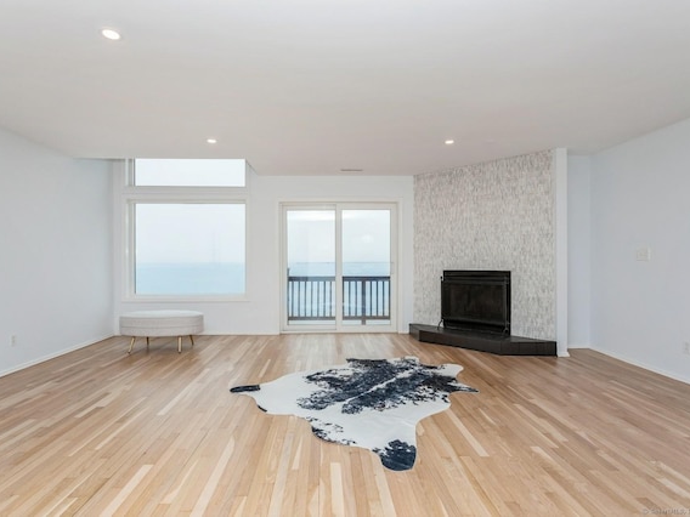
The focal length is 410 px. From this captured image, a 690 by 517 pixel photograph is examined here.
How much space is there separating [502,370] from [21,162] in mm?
5423

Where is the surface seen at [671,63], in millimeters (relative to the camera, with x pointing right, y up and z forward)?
(2109, 1262, 2699)

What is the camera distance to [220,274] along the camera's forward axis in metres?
6.20

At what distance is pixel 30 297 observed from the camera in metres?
4.32

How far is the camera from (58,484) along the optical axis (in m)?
2.00

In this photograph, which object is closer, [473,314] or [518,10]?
[518,10]

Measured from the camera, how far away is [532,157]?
506cm

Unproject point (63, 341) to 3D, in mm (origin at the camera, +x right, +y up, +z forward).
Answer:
(-3402, -1005, 4859)

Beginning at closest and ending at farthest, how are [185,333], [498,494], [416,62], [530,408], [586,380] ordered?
[498,494] < [416,62] < [530,408] < [586,380] < [185,333]

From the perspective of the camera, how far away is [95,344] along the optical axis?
5381 millimetres

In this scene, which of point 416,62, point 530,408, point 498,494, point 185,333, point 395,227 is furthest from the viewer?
point 395,227

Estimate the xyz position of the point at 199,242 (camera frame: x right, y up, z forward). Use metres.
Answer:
(-2.23, 0.25, 6.22)

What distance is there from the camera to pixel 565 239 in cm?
487

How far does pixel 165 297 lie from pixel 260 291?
142 cm

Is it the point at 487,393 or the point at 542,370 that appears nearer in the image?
the point at 487,393

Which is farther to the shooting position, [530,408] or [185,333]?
[185,333]

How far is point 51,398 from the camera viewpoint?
128 inches

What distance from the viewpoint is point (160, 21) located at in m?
2.13

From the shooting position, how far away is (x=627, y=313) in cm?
464

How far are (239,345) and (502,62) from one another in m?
4.36

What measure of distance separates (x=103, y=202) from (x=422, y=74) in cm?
497

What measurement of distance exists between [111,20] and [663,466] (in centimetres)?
377

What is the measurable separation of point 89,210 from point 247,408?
3.98m
